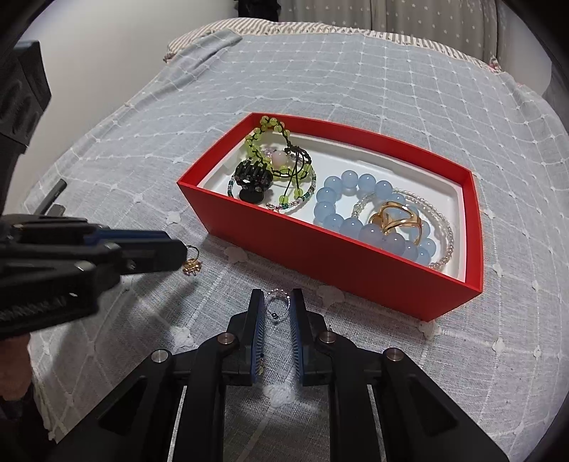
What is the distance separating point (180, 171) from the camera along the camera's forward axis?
0.731 feet

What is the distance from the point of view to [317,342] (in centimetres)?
7.5

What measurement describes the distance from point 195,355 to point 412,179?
0.528ft

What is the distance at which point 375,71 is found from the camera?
0.413 m

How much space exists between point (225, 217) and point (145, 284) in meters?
0.086

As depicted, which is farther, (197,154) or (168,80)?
(168,80)

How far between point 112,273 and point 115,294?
0.290 feet

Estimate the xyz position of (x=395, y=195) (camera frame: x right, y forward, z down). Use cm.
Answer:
(7.0, 11.5, -2.6)

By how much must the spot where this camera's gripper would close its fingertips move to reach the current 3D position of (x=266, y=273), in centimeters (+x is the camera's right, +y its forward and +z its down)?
(-0.9, 1.5, -1.4)

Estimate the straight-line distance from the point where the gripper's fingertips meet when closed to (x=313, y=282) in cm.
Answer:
2.5

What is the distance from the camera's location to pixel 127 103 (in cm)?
56.2

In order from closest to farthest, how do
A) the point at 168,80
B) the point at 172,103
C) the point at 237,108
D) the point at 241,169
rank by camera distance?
the point at 241,169 < the point at 237,108 < the point at 172,103 < the point at 168,80

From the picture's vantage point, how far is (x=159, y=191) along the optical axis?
20.7 centimetres

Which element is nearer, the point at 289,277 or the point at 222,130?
the point at 289,277

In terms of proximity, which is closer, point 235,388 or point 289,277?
point 235,388

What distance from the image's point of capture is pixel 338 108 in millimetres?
285

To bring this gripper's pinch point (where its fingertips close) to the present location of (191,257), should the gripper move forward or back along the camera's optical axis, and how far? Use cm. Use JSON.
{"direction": "forward", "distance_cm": 2.8}

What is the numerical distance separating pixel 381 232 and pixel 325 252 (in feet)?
0.095

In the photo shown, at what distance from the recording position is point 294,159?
142 millimetres

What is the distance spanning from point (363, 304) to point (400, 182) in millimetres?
84

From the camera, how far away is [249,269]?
148 mm

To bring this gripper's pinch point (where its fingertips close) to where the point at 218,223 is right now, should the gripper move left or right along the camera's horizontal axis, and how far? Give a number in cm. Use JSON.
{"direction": "left", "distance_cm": 4.1}

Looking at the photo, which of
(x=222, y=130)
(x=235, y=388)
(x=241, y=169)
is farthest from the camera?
(x=222, y=130)

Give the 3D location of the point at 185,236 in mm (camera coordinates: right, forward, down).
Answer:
(-76, 168, -3)

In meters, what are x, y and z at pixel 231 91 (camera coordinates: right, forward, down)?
(-0.106, 0.402, -0.332)

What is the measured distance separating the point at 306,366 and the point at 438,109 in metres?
0.517

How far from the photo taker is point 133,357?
110mm
